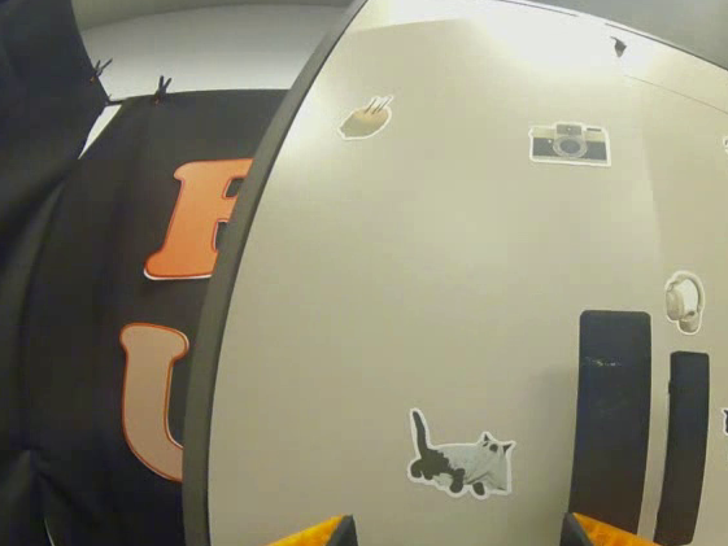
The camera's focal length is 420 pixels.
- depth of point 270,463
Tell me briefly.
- Roughly 207 millimetres from the viewpoint.
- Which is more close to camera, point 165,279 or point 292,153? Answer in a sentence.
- The closer one is point 292,153.
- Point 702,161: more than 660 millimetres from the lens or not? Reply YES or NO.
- NO
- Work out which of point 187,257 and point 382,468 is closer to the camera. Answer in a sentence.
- That would be point 382,468.
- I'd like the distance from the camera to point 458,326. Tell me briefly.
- Roughly 229 millimetres from the viewpoint.
